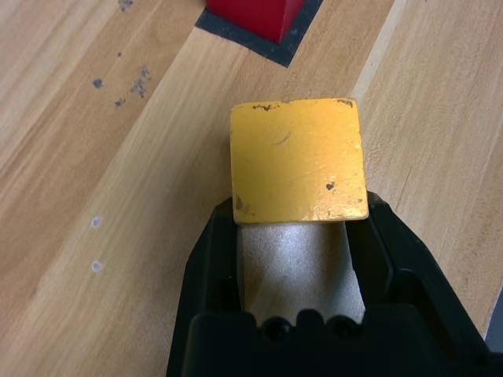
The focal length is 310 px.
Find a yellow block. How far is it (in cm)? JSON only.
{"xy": [297, 156], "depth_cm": 9.3}
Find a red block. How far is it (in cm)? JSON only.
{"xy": [269, 19], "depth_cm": 13.8}
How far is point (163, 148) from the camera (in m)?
0.138
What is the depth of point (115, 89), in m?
0.142
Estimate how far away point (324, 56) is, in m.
0.149
